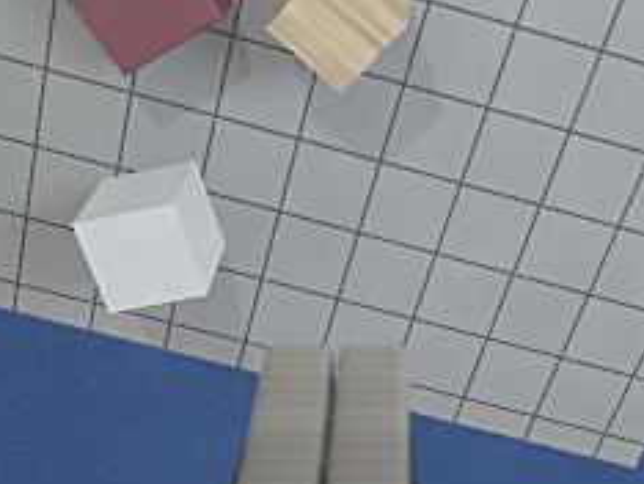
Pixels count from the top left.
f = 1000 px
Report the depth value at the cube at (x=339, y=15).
31 centimeters
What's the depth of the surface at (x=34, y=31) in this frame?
36 centimeters
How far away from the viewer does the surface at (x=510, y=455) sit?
161 centimeters
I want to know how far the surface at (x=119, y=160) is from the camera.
38 centimeters
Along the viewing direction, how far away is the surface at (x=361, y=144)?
37 centimeters
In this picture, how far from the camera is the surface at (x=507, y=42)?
34 centimeters
